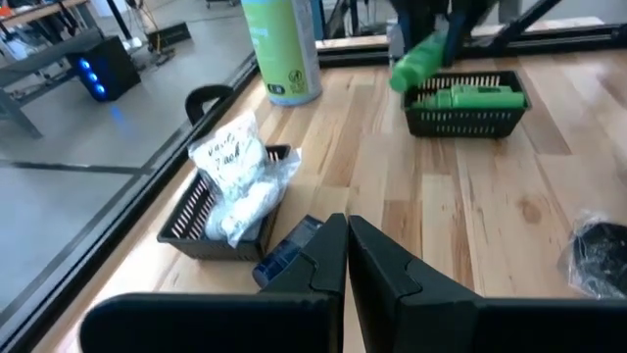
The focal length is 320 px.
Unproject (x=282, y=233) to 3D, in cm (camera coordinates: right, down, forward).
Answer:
(-3.9, 6.4, 37.4)

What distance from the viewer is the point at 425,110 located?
1.410ft

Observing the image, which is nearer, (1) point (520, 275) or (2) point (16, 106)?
(1) point (520, 275)

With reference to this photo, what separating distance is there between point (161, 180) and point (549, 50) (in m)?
0.73

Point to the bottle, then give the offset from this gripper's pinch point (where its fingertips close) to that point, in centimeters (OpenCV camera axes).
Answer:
(423, 61), offset (10.0, -14.0, 21.3)

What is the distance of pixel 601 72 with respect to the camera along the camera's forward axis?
51.9cm

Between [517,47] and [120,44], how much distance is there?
151.94 inches

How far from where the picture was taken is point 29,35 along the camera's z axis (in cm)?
351.6

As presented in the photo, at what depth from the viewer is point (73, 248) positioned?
5.644ft

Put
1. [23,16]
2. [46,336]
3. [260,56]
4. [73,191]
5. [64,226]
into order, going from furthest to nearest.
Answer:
[23,16] → [73,191] → [64,226] → [260,56] → [46,336]

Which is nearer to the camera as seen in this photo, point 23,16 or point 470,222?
point 470,222

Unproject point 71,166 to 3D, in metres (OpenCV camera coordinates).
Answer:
(-1.894, -0.101, 2.429)

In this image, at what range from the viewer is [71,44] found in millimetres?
3164

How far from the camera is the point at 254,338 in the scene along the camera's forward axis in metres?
0.04

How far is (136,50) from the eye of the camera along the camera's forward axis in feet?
13.33

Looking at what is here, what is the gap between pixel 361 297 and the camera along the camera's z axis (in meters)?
0.08

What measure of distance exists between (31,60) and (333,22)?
294.8cm

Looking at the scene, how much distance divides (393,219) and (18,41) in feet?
15.82
